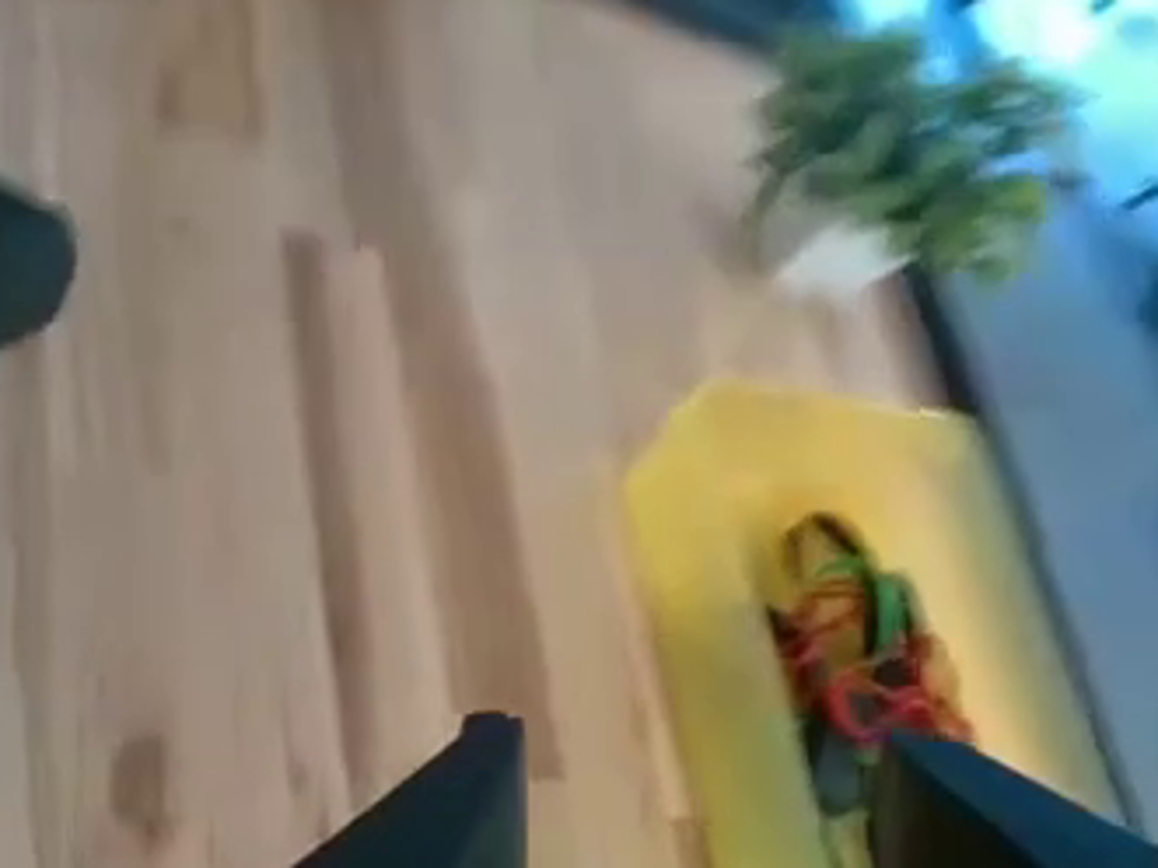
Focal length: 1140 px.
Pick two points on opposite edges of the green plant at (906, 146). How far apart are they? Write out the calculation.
Real size ≈ 15.5 cm
Endpoints: (760, 101), (1047, 190)
Apparent size = sqrt((1047 - 760)^2 + (190 - 101)^2) = 300 px
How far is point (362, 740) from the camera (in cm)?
38.1
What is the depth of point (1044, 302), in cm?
273.1
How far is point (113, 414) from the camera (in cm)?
37.7
